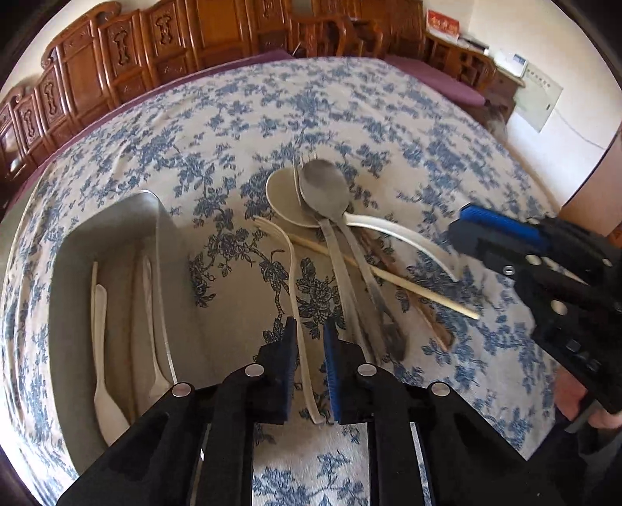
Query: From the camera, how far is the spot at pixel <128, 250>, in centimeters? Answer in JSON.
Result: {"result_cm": 17.6}
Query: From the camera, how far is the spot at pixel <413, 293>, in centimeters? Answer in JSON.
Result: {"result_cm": 16.7}
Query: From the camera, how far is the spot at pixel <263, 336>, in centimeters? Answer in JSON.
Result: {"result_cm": 15.2}
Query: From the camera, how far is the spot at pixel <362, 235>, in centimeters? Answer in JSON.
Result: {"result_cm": 19.1}
